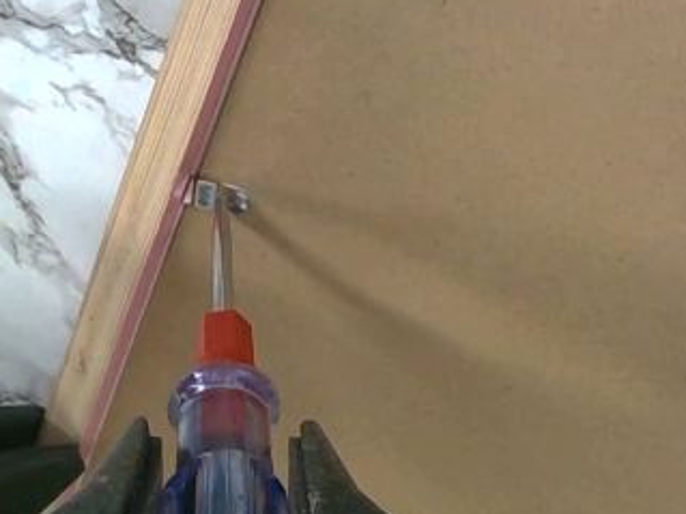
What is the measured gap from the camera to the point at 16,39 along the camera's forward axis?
0.829ft

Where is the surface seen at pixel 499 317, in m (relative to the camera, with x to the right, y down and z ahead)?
(0.038, 0.015, 0.209)

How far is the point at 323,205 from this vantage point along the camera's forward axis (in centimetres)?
21.9

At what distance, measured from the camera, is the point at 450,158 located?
20.6cm

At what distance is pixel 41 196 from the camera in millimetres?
261

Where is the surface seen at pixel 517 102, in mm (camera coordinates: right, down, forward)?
(39, -35, 199)

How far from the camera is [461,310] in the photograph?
0.212 metres

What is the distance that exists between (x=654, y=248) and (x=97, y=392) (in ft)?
0.514

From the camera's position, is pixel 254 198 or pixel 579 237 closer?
pixel 579 237

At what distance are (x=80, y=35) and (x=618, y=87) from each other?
14.8 centimetres

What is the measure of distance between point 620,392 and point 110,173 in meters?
0.154

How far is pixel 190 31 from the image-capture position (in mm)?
212

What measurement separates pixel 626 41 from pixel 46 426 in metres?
0.193

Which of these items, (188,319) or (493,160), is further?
(188,319)

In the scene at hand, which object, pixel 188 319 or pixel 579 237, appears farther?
pixel 188 319

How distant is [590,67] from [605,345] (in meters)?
0.063

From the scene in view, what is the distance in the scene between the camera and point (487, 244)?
207mm

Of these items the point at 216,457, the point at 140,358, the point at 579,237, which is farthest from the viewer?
the point at 140,358

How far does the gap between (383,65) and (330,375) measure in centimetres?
8.1

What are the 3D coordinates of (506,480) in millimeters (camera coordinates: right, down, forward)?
(42, 58, 216)

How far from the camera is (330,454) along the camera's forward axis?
0.388 ft

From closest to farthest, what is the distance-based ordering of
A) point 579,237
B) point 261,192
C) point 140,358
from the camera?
point 579,237, point 261,192, point 140,358

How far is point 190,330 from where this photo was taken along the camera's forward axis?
24.0 cm
